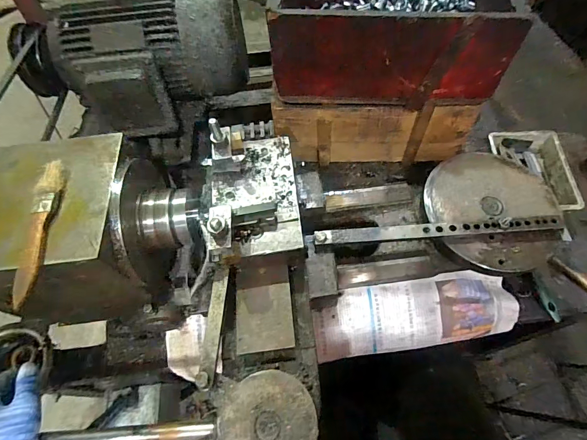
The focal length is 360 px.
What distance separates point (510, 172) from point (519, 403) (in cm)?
97.4

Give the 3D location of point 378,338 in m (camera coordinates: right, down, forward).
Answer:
(0.133, 0.181, 0.564)

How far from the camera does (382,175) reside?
703mm

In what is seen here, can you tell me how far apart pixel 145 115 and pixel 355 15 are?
0.359 metres

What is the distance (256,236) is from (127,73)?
0.326m

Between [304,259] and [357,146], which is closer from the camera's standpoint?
[304,259]

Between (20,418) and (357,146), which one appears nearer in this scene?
(20,418)

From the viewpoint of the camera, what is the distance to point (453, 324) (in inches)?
21.81

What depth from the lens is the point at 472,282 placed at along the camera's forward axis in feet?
1.813

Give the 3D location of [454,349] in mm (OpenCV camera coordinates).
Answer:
(265, 209, 592)

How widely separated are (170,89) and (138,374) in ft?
1.538

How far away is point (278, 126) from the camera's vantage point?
629 mm

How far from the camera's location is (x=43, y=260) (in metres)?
0.344

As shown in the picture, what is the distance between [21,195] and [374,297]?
0.475 meters

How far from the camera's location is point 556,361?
47.47 inches

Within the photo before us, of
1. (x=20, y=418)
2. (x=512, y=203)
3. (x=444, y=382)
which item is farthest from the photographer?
(x=444, y=382)

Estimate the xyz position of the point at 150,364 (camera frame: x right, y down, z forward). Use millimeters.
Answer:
(-224, 226, 597)

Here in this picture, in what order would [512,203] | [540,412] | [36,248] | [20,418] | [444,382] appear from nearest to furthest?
[36,248], [20,418], [512,203], [444,382], [540,412]

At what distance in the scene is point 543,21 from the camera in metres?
1.829

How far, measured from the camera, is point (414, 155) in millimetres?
671

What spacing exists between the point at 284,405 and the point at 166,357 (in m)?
0.276

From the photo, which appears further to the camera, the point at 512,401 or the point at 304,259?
the point at 512,401

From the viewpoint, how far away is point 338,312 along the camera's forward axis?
1.831 ft
